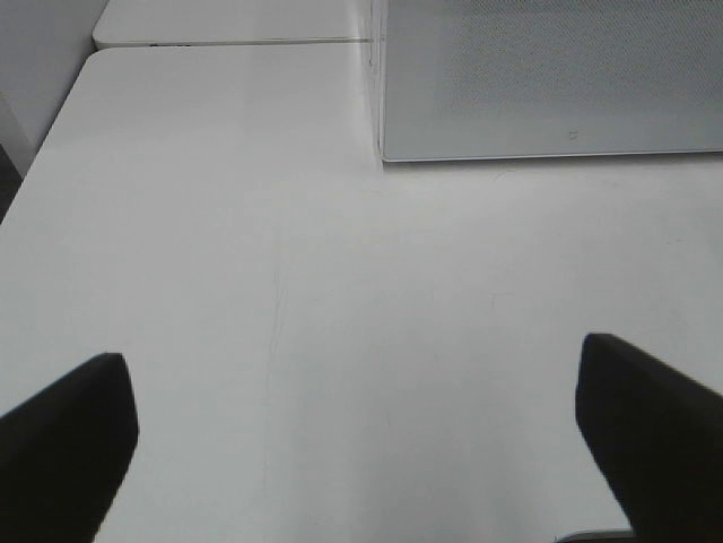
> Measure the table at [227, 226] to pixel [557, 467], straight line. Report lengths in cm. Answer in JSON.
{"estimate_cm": 31.5}
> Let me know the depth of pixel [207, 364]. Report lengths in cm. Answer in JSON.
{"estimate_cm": 40.0}
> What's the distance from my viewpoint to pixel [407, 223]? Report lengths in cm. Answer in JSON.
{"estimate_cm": 48.4}
